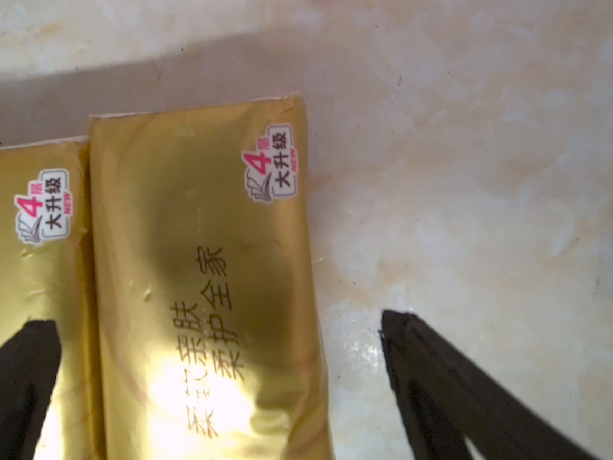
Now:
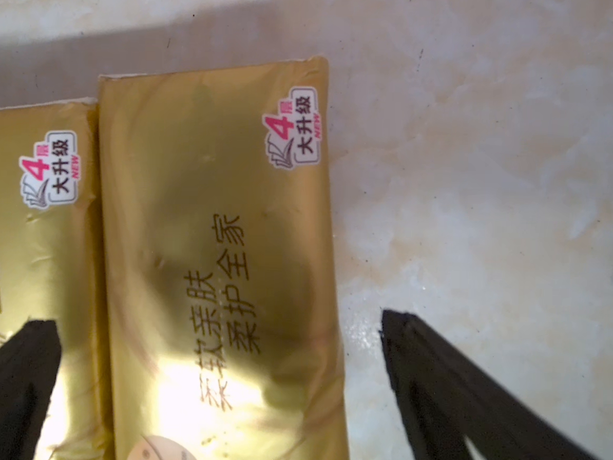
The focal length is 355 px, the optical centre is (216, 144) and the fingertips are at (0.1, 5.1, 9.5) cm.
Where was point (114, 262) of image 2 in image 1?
[105, 294]
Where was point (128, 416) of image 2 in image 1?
[120, 445]
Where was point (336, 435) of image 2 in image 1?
[321, 459]
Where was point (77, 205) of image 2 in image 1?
[70, 240]
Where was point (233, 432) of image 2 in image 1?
[220, 458]
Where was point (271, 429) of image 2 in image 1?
[256, 455]
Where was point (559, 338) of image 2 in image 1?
[546, 356]
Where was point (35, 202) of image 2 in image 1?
[29, 238]
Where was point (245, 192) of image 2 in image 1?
[227, 225]
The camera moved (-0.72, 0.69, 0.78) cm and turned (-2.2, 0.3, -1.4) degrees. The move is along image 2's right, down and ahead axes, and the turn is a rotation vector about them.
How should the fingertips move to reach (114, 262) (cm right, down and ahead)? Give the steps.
Match in image 1: (105, 294)
Lens distortion: small, but non-square pixels can throw off triangulation
Depth by eye: about 12.8 cm
Right of the camera: about -3.7 cm
Down from the camera: about 4.0 cm
Offset = (right, down, depth) - fingertips = (-3.7, 4.0, 12.8) - (0.1, 5.1, 9.5) = (-3.8, -1.1, 3.3) cm
Between the fingers? no
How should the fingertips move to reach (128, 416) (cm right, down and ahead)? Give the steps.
Match in image 1: (120, 445)
Lens distortion: small
Without the rotation = (120, 445) rotated by (2.2, -0.3, 1.4) degrees = (114, 420)
Parallax in x = 114 - 128 = -14 px
Pixels from centre = 114 - 216 = -102 px
Depth = (focal length * move right - pixels from centre * move ahead) / parallax = (355 * (-0.72) - (-102) * 0.78) / (-14) = (-255.6 - (-79.56)) / (-14) = -176.04 / (-14) = 12.6 cm
Right of the camera: about -3.1 cm
Down from the camera: about 9.0 cm
Offset = (right, down, depth) - fingertips = (-3.1, 9.0, 12.6) - (0.1, 5.1, 9.5) = (-3.2, 3.9, 3.1) cm
Between the fingers? no
